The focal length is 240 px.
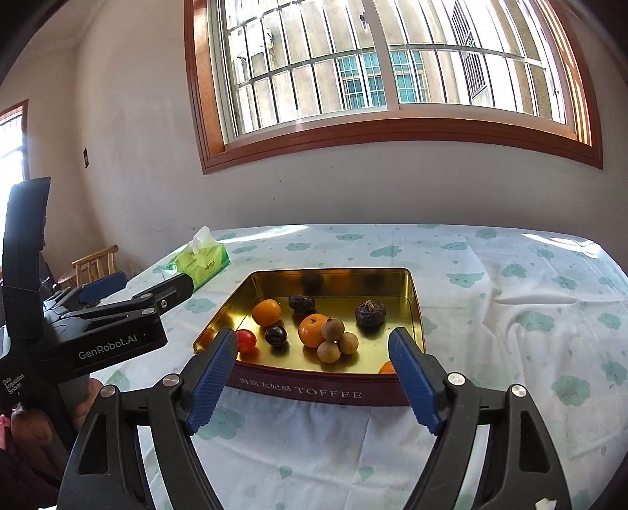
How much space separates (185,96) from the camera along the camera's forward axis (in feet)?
2.453

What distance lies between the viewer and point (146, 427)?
17.6cm

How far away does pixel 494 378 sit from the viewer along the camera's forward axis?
6.74 inches

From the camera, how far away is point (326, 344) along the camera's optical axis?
24.8 centimetres

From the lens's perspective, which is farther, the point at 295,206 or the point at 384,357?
the point at 295,206

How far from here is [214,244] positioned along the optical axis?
0.486 meters

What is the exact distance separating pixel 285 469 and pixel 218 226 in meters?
1.001

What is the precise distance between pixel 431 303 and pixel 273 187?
2.210 feet

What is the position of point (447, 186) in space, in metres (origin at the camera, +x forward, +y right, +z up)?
(0.583, 0.381, 0.228)

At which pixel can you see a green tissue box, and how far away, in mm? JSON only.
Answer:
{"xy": [200, 263], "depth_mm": 455}

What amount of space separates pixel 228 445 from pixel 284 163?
77.6cm

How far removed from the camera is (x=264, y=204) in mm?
858

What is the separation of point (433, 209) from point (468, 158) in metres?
0.191

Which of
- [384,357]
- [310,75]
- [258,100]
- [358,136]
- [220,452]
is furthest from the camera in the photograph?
[258,100]

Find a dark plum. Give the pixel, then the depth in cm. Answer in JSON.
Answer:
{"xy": [276, 336], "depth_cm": 27.6}

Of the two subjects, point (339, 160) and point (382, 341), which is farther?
point (339, 160)

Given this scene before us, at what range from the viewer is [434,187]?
0.600m

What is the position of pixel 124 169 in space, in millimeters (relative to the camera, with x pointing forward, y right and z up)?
(1142, -1253, 649)

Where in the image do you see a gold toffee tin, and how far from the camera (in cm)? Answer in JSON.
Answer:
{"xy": [298, 388], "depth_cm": 19.9}

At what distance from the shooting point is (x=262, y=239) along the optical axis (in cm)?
64.5
